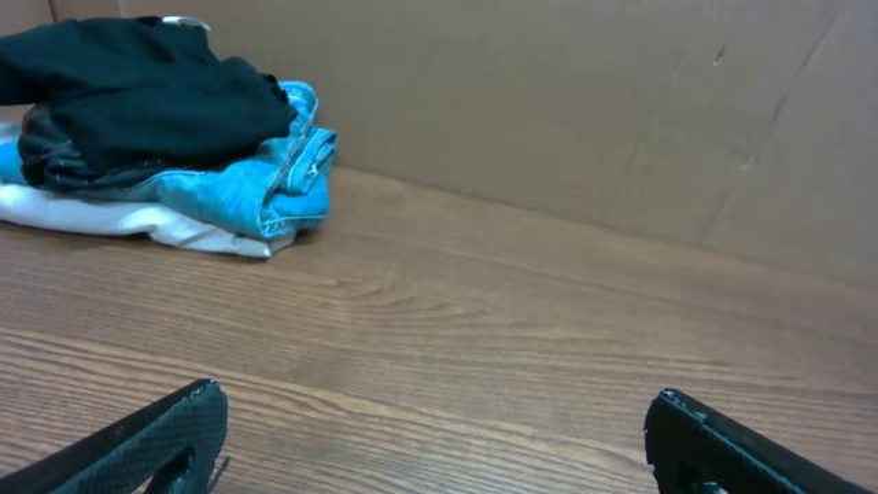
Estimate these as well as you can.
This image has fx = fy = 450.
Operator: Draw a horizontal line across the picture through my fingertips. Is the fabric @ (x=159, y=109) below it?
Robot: No.
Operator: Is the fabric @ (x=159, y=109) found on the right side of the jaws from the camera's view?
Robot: no
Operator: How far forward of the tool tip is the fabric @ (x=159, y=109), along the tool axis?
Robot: 11.4 in from the fingertips.
